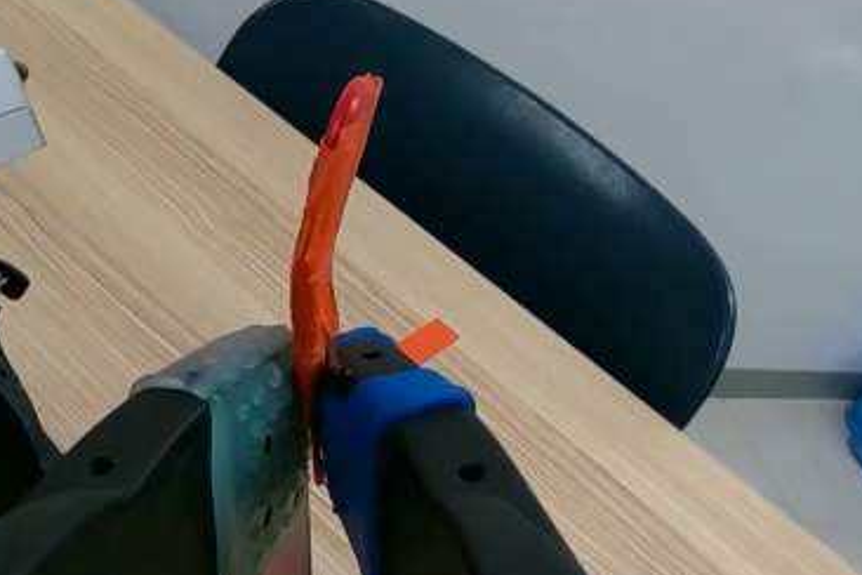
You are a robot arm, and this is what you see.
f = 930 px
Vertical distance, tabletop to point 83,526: 29.7 centimetres
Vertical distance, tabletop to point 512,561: 30.8 centimetres
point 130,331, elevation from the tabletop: 0.0 centimetres
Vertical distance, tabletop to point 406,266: 0.0 centimetres
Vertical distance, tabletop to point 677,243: 6.7 centimetres
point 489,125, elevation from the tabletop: 5.4 centimetres
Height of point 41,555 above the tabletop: 29.9 centimetres
